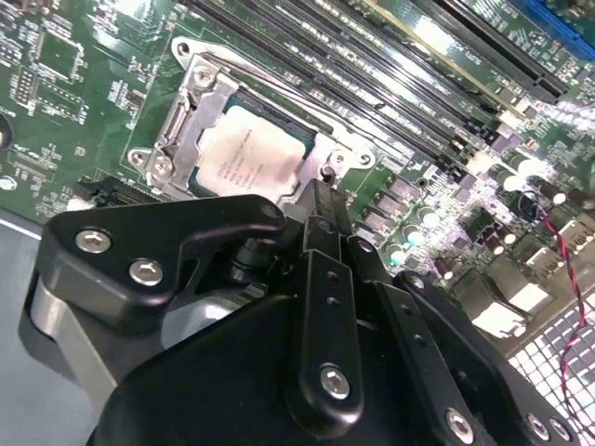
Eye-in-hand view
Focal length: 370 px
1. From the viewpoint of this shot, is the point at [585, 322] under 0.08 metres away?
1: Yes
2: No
2
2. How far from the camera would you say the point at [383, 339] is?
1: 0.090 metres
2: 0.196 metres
1
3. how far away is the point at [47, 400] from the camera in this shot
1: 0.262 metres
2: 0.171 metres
1
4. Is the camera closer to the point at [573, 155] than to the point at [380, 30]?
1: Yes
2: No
2
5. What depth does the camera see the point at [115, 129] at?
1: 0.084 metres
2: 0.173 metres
2
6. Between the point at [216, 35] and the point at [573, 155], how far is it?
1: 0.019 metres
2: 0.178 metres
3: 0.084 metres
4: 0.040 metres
2
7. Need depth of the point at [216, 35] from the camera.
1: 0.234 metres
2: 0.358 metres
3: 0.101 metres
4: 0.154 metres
4
